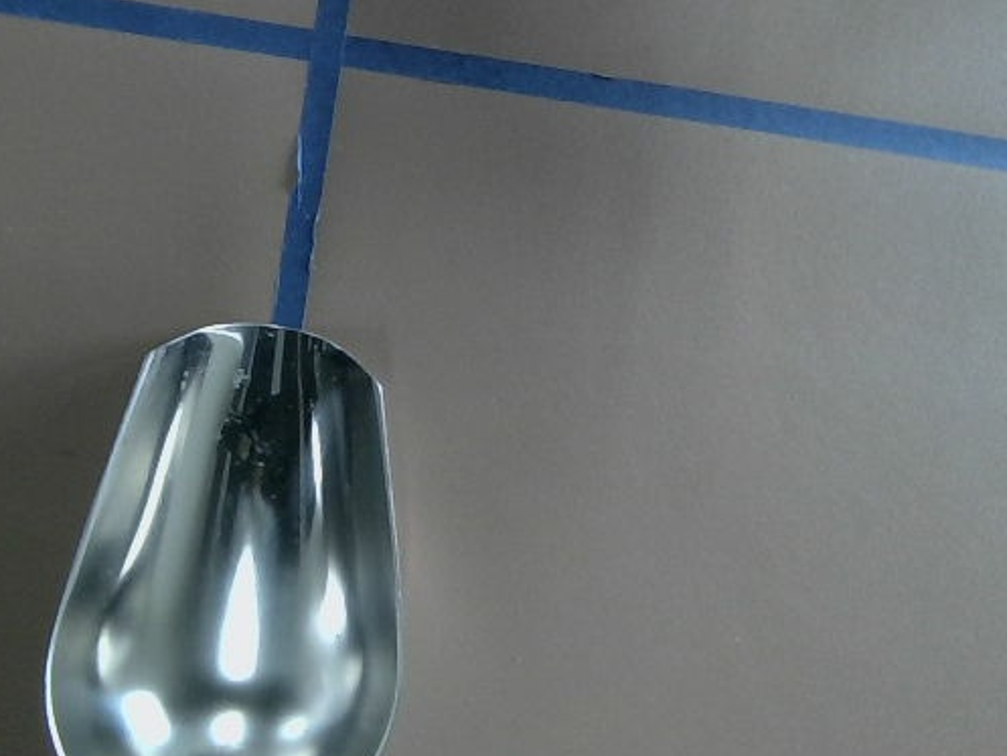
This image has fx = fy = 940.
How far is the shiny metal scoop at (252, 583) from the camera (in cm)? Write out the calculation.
Actual size ≈ 9.6 cm
Opposite edges: (67, 583), (398, 583)
Size in pixels = 398 − 67 = 331 px
Distance from the camera = focal length × actual size / size in pixels = 940 × 9.6 / 331 = 27.3 cm
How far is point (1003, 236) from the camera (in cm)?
31.2
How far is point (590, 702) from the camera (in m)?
0.308
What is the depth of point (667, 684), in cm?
30.9
